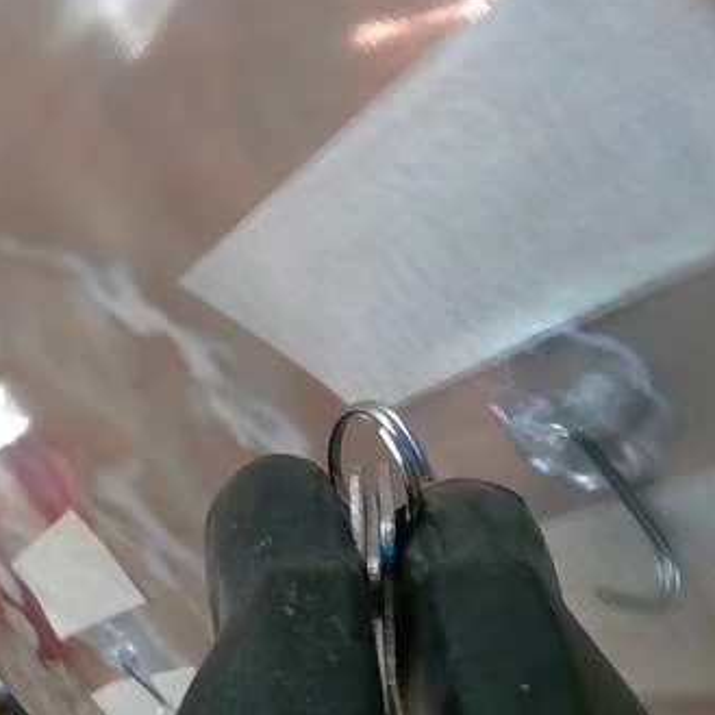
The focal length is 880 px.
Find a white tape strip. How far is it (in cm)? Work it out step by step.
Pixel: (524, 196)
Opposite edges: (432, 55), (554, 329)
Span in the image = √((554 − 432)² + (329 − 55)²) = 300 px
Real span ≈ 3.5 cm
Depth = focal length × real span ÷ span in the image = 880 × 3.5 ÷ 300 = 10.3 cm
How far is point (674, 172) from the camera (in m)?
0.09
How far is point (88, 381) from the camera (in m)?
0.20
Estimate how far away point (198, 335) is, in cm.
15.8
